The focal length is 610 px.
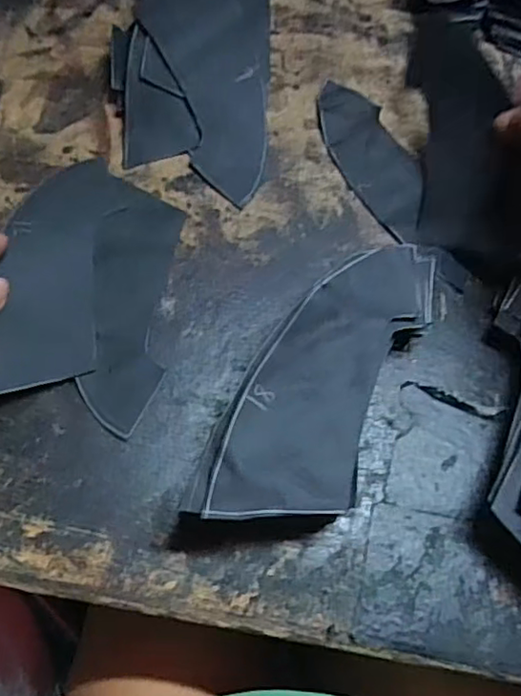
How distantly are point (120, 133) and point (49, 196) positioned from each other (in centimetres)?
8.0

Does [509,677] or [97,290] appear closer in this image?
[509,677]

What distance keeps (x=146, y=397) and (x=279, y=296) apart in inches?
4.31

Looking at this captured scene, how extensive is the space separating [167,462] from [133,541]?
0.048 meters

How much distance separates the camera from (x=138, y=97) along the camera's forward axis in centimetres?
43.9

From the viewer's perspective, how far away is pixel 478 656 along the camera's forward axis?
321 mm

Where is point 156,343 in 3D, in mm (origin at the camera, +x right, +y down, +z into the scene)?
(-64, -3, 374)

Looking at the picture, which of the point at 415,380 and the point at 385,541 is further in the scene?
the point at 415,380

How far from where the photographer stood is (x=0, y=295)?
0.345m

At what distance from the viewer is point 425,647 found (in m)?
0.319

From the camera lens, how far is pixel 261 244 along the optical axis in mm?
418

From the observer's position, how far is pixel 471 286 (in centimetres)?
42.6

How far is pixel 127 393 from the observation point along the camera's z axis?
1.166ft

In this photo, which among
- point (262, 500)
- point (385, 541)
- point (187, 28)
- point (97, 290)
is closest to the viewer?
point (262, 500)

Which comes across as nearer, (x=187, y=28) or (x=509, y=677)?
(x=509, y=677)

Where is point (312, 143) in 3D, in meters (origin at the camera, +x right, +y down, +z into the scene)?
(0.037, -0.147, 0.462)

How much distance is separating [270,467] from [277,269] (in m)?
0.147

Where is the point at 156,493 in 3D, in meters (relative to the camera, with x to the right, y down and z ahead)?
(-0.059, 0.081, 0.335)

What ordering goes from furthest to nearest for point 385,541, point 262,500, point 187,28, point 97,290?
point 187,28, point 97,290, point 385,541, point 262,500

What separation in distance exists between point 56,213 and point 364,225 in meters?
0.207

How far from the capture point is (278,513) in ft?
1.006

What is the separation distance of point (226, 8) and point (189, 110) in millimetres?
85

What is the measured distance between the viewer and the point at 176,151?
439 mm
